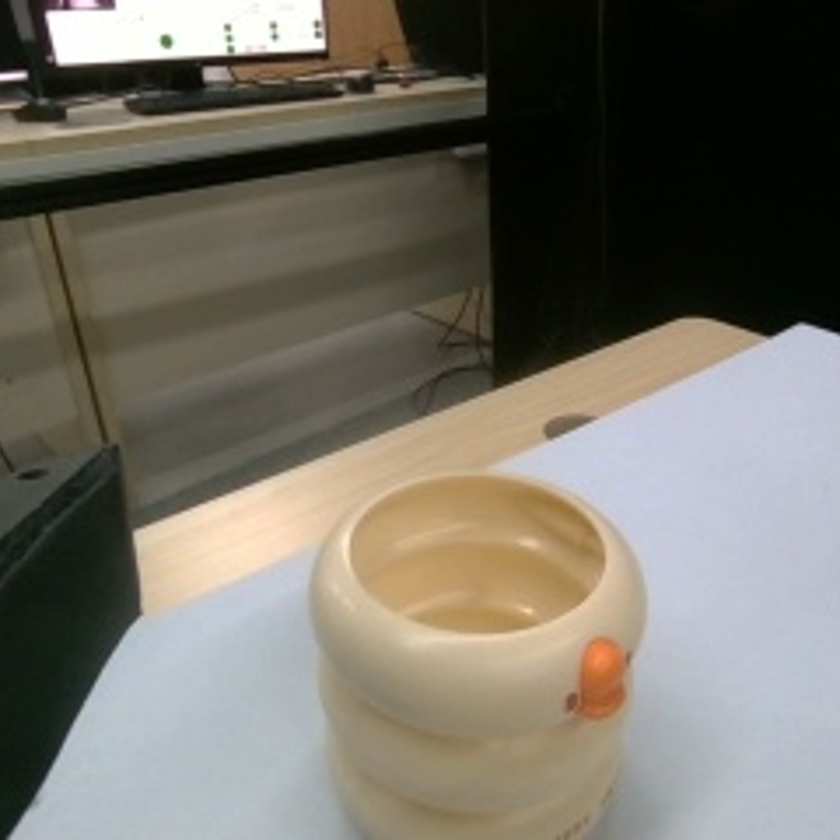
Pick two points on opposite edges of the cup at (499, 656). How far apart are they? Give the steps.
Actual size: about 8.6 cm
Edges: (320, 656), (631, 656)
Apparent size = 631 - 320 = 311 px
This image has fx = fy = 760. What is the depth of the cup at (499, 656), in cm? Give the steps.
Depth = focal length * actual size / apparent size = 760 * 8.6 / 311 = 21.0 cm
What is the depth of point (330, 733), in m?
0.253
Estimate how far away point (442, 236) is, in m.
1.860
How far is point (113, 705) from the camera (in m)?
0.302
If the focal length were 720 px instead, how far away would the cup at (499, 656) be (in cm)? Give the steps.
Depth = focal length * actual size / apparent size = 720 * 8.6 / 311 = 19.9 cm
